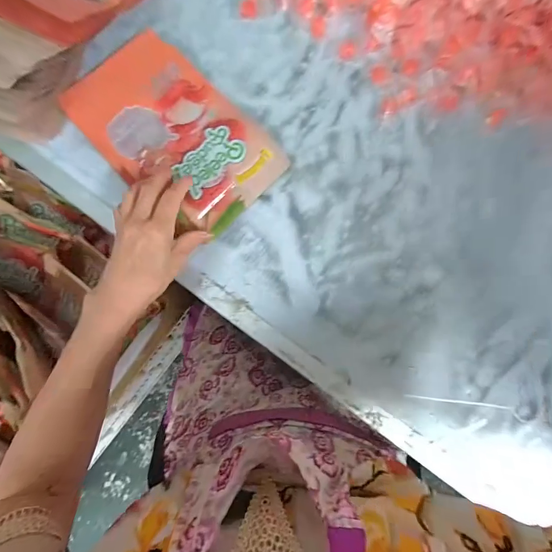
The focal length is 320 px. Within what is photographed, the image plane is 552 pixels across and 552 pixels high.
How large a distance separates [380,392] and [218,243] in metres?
0.270

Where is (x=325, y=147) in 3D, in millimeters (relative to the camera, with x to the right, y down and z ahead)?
(66, -171, 420)

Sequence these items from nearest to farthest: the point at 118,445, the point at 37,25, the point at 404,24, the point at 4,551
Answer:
the point at 4,551
the point at 37,25
the point at 404,24
the point at 118,445

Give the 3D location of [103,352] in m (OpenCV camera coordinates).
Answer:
(-0.167, 0.074, 0.305)

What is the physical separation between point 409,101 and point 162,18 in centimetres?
36.2

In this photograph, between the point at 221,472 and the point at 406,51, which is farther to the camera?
the point at 406,51

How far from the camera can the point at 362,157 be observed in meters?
0.416

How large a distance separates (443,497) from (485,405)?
0.168m

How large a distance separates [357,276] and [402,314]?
72mm

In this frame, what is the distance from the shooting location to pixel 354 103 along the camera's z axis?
42.3 cm

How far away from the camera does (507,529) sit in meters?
0.209

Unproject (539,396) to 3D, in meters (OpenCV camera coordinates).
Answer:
(0.310, 0.142, 0.371)

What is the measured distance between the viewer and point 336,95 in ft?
1.399

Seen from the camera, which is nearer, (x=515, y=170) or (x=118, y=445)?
(x=515, y=170)

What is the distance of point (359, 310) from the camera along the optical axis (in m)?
0.394

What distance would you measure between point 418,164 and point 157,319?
1.511 feet

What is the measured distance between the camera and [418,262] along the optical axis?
0.402 metres

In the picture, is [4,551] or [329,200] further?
[329,200]

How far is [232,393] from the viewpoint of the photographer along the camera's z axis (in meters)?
0.436

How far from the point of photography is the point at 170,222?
332 mm

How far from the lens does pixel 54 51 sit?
0.366m

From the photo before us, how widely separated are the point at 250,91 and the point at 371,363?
0.388m

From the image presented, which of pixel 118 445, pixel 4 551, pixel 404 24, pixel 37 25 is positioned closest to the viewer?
pixel 4 551
